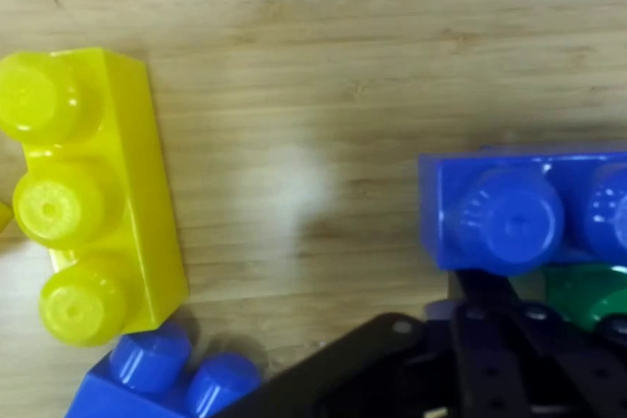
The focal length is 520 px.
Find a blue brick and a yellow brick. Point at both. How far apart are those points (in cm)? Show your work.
Blue brick: at (525, 207), depth ≈ 13.6 cm
Yellow brick: at (68, 96), depth ≈ 15.4 cm
Gap in the image plane ≈ 13.4 cm
Depth gap = 15.4 - 13.6 = 1.8 cm
Total distance = √(gap in the image plane² + depth gap²) = √(13.4² + 1.8²) = 13.5 cm
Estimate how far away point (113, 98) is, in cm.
17.0
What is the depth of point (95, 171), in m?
0.166
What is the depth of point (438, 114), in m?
0.211
